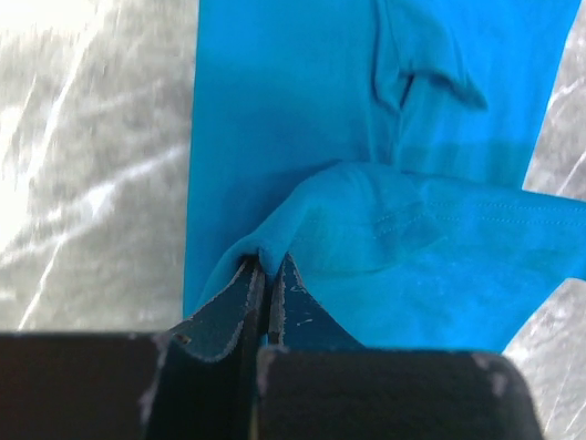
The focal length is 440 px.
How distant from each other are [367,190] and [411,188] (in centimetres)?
2.3

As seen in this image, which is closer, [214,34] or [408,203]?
[214,34]

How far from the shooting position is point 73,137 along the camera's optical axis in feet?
0.562

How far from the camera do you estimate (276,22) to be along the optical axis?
0.183 m

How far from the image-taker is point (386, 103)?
8.28 inches

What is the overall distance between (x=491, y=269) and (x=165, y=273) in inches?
6.57

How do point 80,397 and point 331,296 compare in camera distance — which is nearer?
point 80,397

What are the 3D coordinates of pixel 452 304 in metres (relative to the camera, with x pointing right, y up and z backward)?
(0.092, -0.048, -0.250)

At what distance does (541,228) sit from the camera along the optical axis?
0.207 metres

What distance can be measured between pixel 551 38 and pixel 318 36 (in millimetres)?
151

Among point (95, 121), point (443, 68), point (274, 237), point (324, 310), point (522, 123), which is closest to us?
point (324, 310)

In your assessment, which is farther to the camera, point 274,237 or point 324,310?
point 274,237

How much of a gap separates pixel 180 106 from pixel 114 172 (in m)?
0.039

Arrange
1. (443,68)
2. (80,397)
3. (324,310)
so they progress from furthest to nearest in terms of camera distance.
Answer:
(443,68), (324,310), (80,397)

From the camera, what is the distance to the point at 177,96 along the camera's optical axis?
182mm

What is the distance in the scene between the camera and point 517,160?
0.863ft

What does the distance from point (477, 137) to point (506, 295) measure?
0.091m

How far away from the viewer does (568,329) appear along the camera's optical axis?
366 mm

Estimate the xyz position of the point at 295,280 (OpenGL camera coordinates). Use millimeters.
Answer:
(1, -16, -115)

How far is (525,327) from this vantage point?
338 mm

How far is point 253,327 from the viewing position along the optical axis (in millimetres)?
85

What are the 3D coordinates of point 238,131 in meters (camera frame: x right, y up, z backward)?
(-0.024, 0.040, -0.193)

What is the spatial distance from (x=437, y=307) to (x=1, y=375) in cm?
24.5
